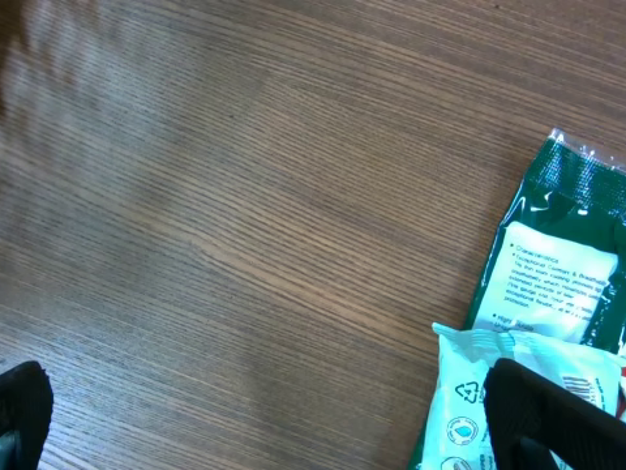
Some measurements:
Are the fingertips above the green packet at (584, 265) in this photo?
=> no
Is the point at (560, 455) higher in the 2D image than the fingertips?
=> no
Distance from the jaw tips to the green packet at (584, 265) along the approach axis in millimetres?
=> 103
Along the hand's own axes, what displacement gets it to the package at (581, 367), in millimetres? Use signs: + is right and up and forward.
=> (137, -61, 70)
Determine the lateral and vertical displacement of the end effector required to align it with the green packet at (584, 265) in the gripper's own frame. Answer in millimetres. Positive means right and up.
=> (150, -28)
